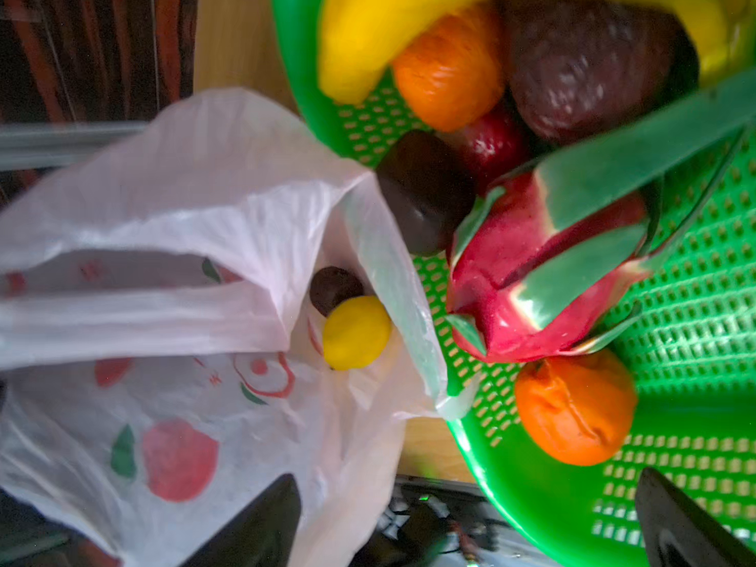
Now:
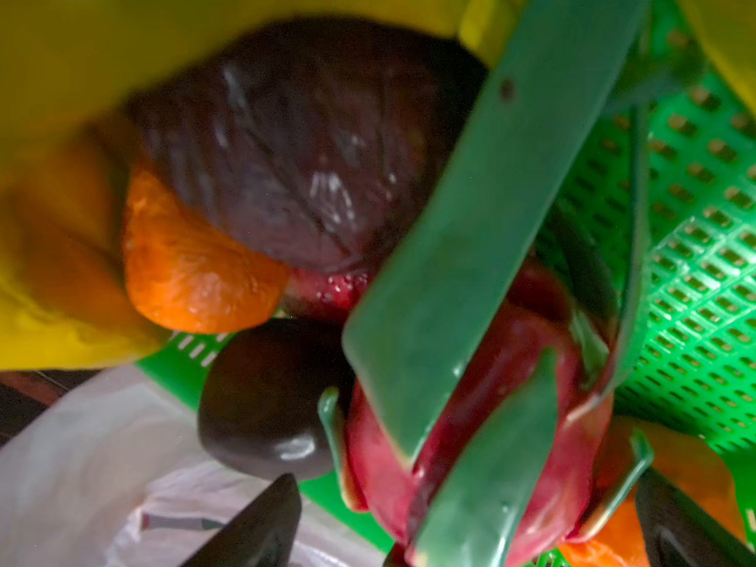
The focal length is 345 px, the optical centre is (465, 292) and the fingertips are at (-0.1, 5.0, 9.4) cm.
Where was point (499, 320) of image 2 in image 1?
[633, 192]
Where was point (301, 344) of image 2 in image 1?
[451, 167]
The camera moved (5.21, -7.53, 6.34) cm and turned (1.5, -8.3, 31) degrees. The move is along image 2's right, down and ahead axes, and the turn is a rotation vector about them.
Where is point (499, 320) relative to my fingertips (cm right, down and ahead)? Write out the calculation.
In image 1: (633, 192)
Lens distortion: small
Without the rotation = (633, 192) rotated by (-1.5, 8.3, -31) degrees = (614, 105)
Parallax in y = 105 - 320 = -215 px
Pixels from centre = 105 - 292 = -187 px
Depth = (focal length * move down - pixels from centre * move ahead) / parallax = (345 * (-7.53) - (-187) * 6.34) / (-215) = (-2597.85 - (-1185.58)) / (-215) = -1412.27 / (-215) = 6.6 cm
Right of the camera = (x - centre x) * depth / focal length = (499 - 465) * 6.6 / 345 = 0.7 cm
Down from the camera = (y - centre y) * depth / focal length = (320 - 292) * 6.6 / 345 = 0.5 cm
From the fingertips = (right, down, depth) - fingertips = (0.7, 0.5, 6.6) - (-0.1, 5.0, 9.4) = (0.8, -4.5, -2.8) cm
Between the fingers? no
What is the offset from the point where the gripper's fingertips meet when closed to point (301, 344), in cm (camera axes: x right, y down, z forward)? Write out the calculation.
In image 1: (451, 167)
Lens distortion: small, but non-square pixels can throw off triangulation
Depth by eye ~ 13.4 cm
Right of the camera = (x - centre x) * depth / focal length = (301 - 465) * 13.4 / 345 = -6.4 cm
Down from the camera = (y - centre y) * depth / focal length = (344 - 292) * 13.4 / 345 = 2.0 cm
From the fingertips = (right, down, depth) - fingertips = (-6.4, 2.0, 13.4) - (-0.1, 5.0, 9.4) = (-6.3, -3.0, 4.0) cm
Between the fingers? no
